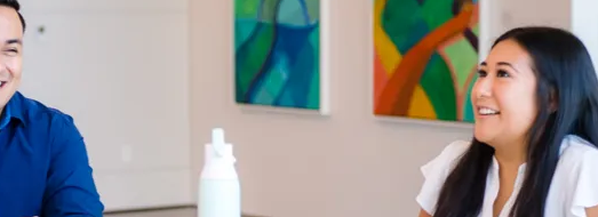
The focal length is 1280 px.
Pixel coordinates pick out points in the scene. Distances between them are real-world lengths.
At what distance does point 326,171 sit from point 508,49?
4567 millimetres

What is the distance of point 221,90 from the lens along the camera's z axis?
787 cm

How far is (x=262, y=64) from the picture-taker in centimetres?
743

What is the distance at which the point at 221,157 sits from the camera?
200 centimetres

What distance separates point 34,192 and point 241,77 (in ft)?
16.1

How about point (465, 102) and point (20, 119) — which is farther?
point (465, 102)

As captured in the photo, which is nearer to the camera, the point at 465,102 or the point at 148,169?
the point at 465,102

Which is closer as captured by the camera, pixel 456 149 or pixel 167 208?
pixel 456 149

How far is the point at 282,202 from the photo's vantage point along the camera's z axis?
24.3 feet

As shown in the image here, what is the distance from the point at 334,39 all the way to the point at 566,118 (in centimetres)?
451

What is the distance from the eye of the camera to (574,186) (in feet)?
7.81

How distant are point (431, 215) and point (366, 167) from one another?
163 inches

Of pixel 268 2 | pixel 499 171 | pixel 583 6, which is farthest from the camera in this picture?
pixel 268 2

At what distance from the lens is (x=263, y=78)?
7.42 metres

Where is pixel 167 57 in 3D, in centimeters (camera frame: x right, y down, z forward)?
(-83, -32, 805)

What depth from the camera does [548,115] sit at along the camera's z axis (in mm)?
2503

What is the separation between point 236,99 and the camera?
769 cm

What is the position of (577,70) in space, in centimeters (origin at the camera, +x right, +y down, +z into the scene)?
(53, -7, 249)

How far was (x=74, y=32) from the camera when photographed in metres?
7.65

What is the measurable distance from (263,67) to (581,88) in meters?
4.99

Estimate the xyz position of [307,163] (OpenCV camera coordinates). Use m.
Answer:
(0.04, 0.31, 7.21)

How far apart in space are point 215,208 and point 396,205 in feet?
15.2

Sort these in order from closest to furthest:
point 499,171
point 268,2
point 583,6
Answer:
point 499,171, point 583,6, point 268,2
